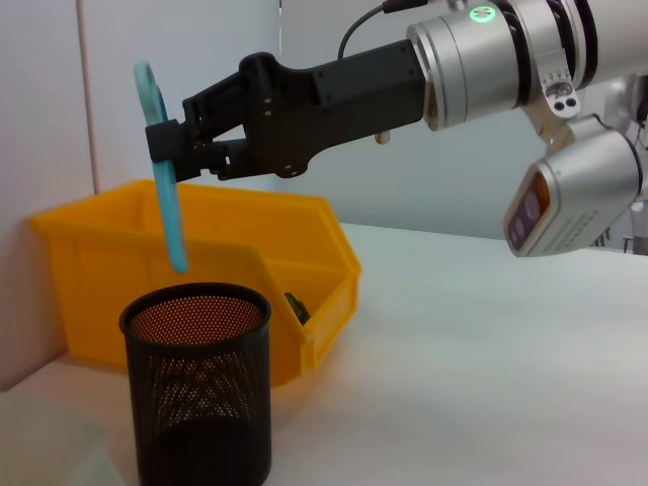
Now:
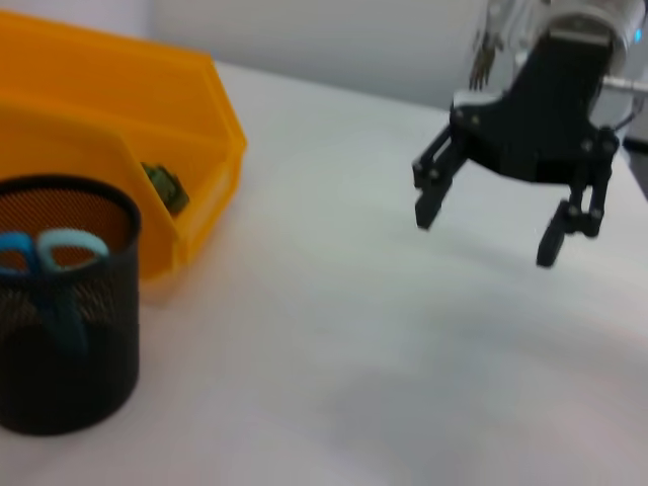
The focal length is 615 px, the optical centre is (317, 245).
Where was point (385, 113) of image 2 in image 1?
[495, 251]
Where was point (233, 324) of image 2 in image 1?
[357, 425]
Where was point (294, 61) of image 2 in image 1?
[404, 216]
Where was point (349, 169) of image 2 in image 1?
[463, 296]
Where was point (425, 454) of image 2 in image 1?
out of view
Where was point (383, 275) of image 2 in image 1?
[503, 383]
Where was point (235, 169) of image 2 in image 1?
[353, 292]
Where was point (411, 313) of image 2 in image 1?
[536, 416]
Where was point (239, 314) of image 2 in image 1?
[363, 417]
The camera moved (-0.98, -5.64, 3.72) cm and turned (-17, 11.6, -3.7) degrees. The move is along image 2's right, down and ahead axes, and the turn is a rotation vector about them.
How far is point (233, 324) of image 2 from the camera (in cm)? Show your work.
Match in image 1: (357, 425)
Lens distortion: small
Corrected for the turn = (357, 425) rotated by (17, -11.6, 3.7) degrees = (226, 236)
Disparity in y = 236 - 324 = -88 px
Pixels from centre = 236 - 245 = -9 px
Depth = (focal length * move down - pixels from centre * move ahead) / disparity = (615 * (-5.64) - (-9) * 3.72) / (-88) = (-3468.6 - (-33.48)) / (-88) = -3435.12 / (-88) = 39.0 cm
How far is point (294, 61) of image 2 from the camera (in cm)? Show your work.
Match in image 1: (404, 216)
Lens distortion: small
Corrected for the turn = (404, 216) rotated by (17, -11.6, 3.7) degrees = (287, 27)
Disparity in y = 27 - 61 = -34 px
Pixels from centre = 27 - 245 = -218 px
Depth = (focal length * move down - pixels from centre * move ahead) / disparity = (615 * (-5.64) - (-218) * 3.72) / (-34) = (-3468.6 - (-810.96)) / (-34) = -2657.64 / (-34) = 78.2 cm
